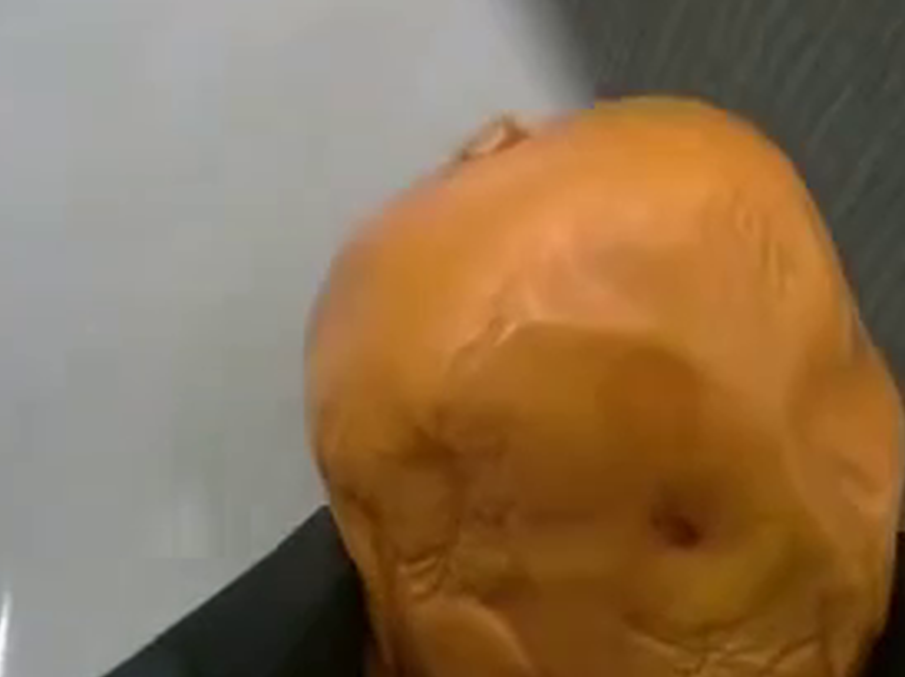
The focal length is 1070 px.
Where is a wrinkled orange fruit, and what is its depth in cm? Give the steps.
Location: (609, 589)
Endpoints: (338, 525), (900, 525)
Span in pixels = 900 - 338 = 562 px
Real span: about 4.3 cm
Distance = focal length * real span / span in pixels = 1070 * 4.3 / 562 = 8.2 cm
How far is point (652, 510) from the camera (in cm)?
7.4
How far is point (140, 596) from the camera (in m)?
0.174
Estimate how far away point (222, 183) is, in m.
0.169
